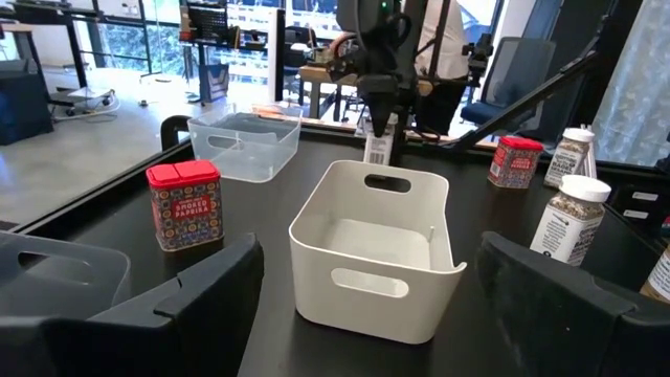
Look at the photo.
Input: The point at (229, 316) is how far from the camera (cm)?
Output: The point at (229, 316) sits about 8.0 centimeters away.
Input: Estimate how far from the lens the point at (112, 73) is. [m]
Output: Somewhere near 4.106 meters.
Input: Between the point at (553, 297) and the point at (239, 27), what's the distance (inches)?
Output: Somewhere around 157.6 inches.
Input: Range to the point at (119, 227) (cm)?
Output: 43.2 centimeters or so.
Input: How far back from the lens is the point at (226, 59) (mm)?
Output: Maybe 3727 millimeters.
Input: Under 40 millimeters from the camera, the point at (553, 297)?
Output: no
